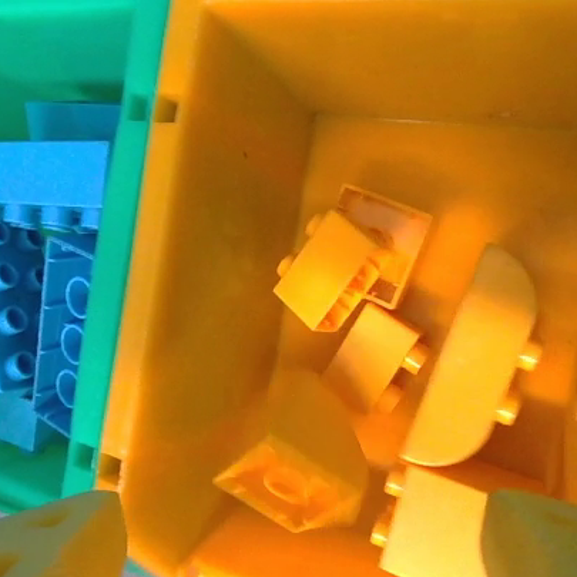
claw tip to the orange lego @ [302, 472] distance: 4.5 centimetres
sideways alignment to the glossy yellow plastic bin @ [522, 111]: Right: 6.3 centimetres
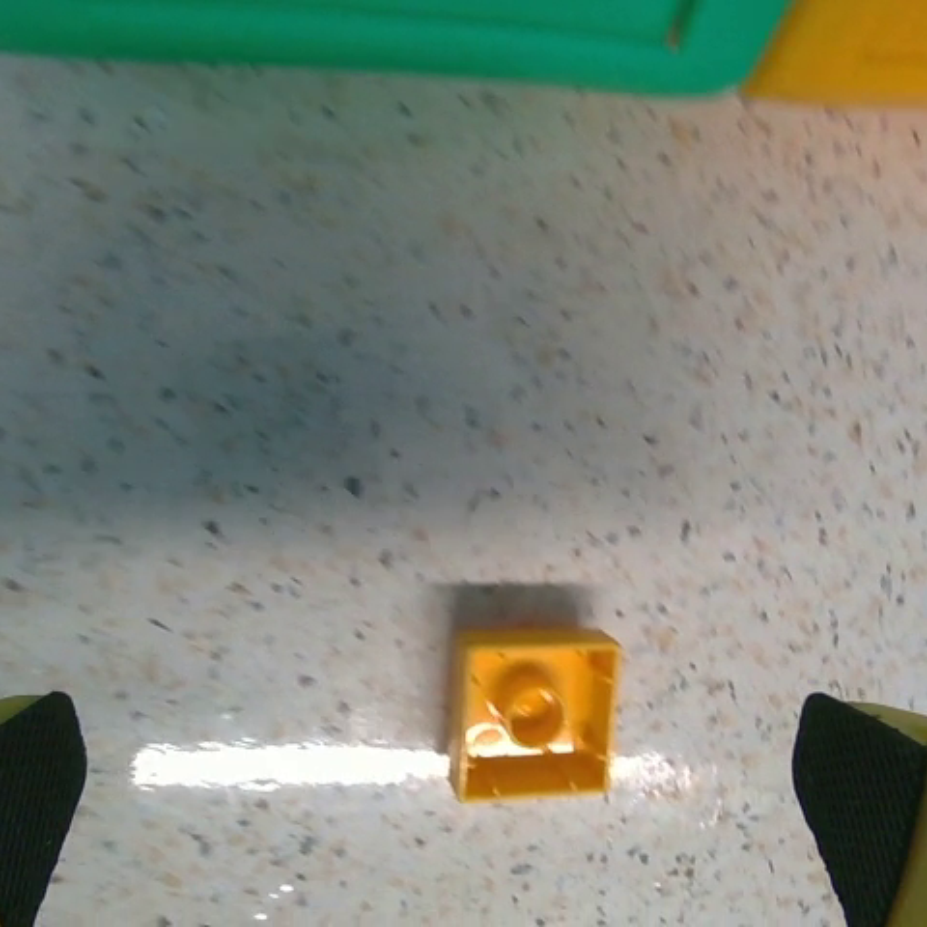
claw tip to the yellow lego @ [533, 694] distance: 6.2 centimetres
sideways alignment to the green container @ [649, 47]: Right: 3.2 centimetres
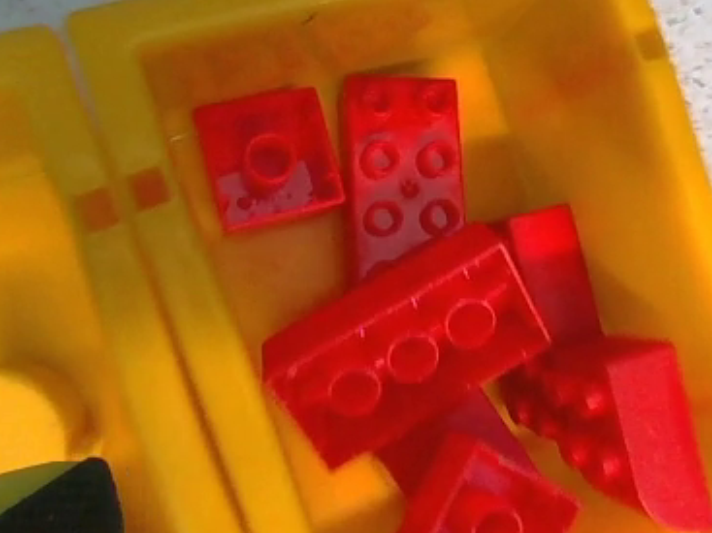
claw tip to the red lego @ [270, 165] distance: 12.5 centimetres
